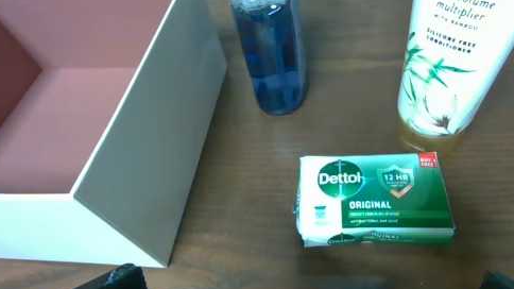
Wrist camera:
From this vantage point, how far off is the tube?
Its depth is about 6.6 inches.
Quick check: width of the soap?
Maybe 2.0 inches.
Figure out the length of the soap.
Probably 3.3 inches.
